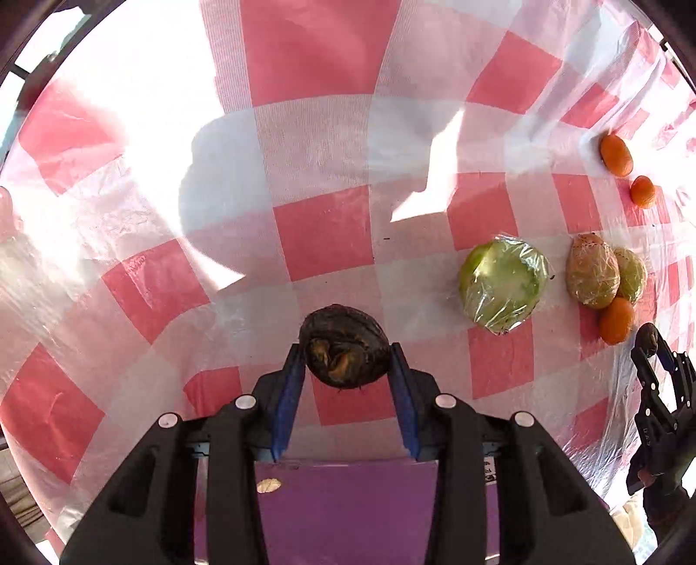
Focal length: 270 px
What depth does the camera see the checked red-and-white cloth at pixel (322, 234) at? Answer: Around 6.2 inches.
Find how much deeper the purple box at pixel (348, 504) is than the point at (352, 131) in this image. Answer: The purple box at pixel (348, 504) is farther by 1.8 inches.
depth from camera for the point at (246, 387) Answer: Looks like 6.7 inches.
